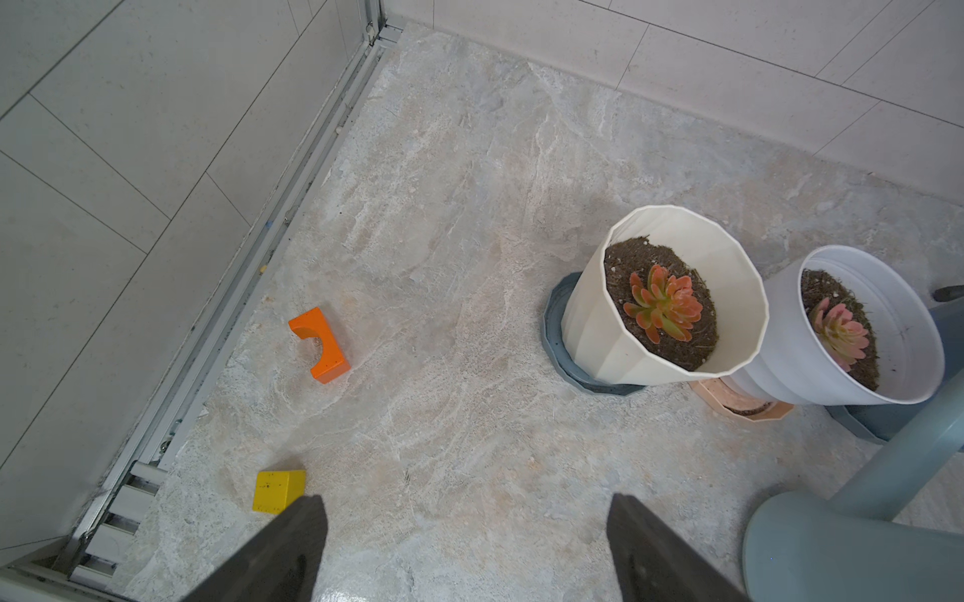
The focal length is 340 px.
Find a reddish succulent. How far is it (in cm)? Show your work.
Position in the image: (668, 308)
Opposite edges: (654, 343), (670, 276)
Span in the image = √((670 - 654)² + (343 - 276)²) = 69 px
Real span ≈ 5.5 cm
Distance from the camera = focal length · real span / span in the image = 340 · 5.5 / 69 = 27.1 cm
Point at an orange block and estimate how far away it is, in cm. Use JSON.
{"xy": [309, 324], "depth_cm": 31.5}
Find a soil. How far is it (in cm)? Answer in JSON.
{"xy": [630, 256], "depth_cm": 31.0}
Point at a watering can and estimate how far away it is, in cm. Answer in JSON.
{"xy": [828, 550], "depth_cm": 26.4}
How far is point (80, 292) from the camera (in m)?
0.26
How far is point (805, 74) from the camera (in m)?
0.47
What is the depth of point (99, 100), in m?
0.24
